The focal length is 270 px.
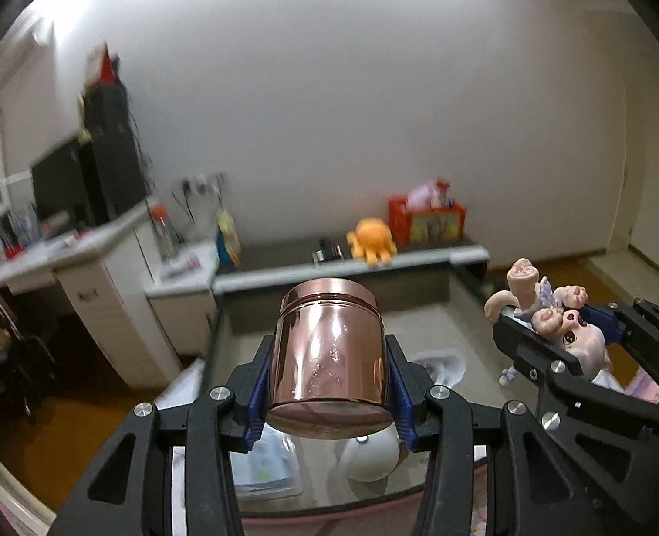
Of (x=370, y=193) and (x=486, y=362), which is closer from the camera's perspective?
(x=486, y=362)

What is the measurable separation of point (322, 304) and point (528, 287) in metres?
0.091

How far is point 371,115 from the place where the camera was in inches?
41.07

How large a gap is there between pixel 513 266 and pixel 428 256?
99.8cm

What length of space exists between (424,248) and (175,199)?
3.786 ft

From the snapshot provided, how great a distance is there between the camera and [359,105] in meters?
1.014

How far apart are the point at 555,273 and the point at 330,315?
7.479ft

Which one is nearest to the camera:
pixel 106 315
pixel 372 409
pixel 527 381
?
pixel 372 409

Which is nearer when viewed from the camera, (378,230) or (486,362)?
(486,362)

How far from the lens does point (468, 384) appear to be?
8.40 inches

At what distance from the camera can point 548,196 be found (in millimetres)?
1359

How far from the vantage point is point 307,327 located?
9.3 cm

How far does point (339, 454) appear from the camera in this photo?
0.171 m

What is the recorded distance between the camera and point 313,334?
90 mm

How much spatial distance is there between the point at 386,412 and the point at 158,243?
4.090ft

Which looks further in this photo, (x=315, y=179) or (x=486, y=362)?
(x=315, y=179)

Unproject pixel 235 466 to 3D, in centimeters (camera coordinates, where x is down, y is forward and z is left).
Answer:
(13.3, 13.7, 6.3)

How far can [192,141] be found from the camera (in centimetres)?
97.7

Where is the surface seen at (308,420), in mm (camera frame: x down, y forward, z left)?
(52, 81, 7)

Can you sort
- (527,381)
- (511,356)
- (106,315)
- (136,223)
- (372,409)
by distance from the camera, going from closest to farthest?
(372,409) → (511,356) → (527,381) → (106,315) → (136,223)

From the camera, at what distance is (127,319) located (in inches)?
29.88

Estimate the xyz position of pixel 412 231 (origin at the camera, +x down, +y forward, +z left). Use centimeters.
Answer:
(-15.6, 111.3, -35.8)

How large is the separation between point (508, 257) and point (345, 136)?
53.10 inches
